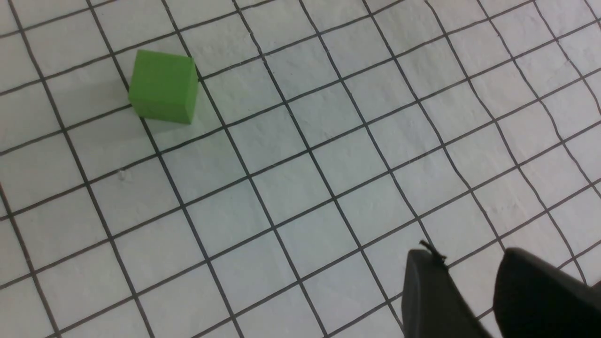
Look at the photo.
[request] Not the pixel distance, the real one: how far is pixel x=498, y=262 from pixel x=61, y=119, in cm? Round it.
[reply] About 32 cm
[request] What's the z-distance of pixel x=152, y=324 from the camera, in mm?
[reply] About 267 mm
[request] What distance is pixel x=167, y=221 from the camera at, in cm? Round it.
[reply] About 28 cm
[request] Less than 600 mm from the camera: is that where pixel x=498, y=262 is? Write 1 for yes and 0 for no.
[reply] 1
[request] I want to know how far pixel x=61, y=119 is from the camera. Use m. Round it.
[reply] About 0.28 m
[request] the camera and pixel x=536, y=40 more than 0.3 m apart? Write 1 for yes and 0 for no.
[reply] 1
